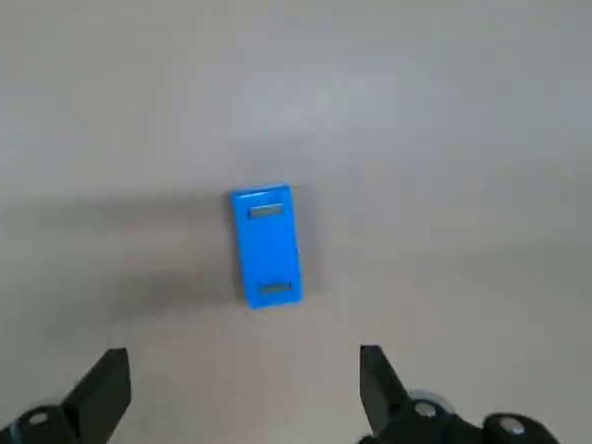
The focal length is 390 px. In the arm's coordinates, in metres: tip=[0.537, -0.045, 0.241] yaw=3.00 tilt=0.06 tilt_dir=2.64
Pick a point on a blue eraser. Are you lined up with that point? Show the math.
Blue eraser: at (267, 246)
Going straight down, the gripper lands at: (249, 240)
Error right in the picture: about 0.017 m
Error up in the picture: about -0.006 m
Picture right, in the arm's axes = (cos(yaw), sin(yaw)) = (cos(3.00), sin(3.00)) = (-0.990, 0.141)
Picture up, in the arm's axes = (-sin(yaw), cos(yaw)) = (-0.141, -0.990)
Move = error right * picture right + error up * picture up = 0.017 * (-0.990, 0.141) + (-0.006) * (-0.141, -0.990) = (-0.016, 0.008) m
Target = tip + move = (0.537, -0.045) + (-0.016, 0.008) = (0.521, -0.037) m
Length of the move = sqrt((-0.016)^2 + 0.008^2) = 0.018 m
Lined up (within 0.02 m)? 0.018 < 0.02, so yes
